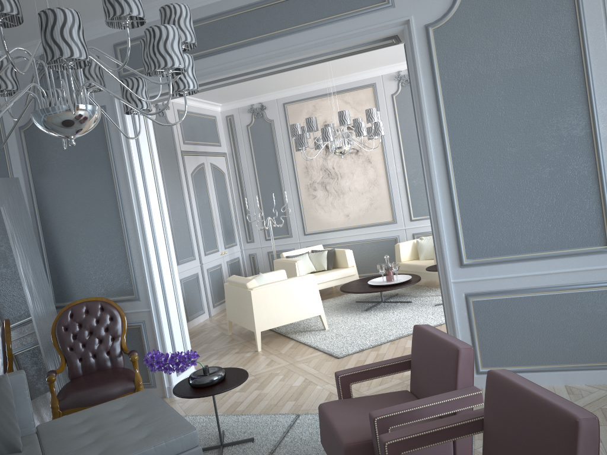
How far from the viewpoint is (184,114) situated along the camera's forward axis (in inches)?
80.9

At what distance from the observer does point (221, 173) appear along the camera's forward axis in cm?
731

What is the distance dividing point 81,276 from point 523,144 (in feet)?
10.6

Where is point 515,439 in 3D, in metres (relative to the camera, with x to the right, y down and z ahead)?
(0.66, 0.69, 1.63)

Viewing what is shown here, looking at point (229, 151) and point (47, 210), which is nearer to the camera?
point (47, 210)

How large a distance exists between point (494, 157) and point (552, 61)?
59 cm

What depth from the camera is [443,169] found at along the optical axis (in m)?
3.11

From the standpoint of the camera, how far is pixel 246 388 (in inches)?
149

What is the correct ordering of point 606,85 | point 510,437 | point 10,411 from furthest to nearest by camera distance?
1. point 606,85
2. point 10,411
3. point 510,437

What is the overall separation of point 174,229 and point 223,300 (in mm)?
1338

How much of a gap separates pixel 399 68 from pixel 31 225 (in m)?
4.66

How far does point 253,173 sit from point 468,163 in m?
4.69

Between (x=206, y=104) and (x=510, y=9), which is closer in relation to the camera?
(x=510, y=9)

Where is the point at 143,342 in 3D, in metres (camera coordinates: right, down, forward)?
(-1.18, 0.91, 3.88)

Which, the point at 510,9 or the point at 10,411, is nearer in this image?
the point at 10,411

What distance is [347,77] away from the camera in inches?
270

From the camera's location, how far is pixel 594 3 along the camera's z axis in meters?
2.79

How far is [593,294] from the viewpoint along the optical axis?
9.60 ft

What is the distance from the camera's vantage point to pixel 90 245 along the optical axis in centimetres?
396

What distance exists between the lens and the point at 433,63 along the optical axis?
3.06m

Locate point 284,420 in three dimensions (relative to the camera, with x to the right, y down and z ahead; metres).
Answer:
(-0.11, 1.20, 3.13)

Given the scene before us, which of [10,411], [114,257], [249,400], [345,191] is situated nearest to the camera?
[10,411]

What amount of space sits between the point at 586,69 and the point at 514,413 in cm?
203
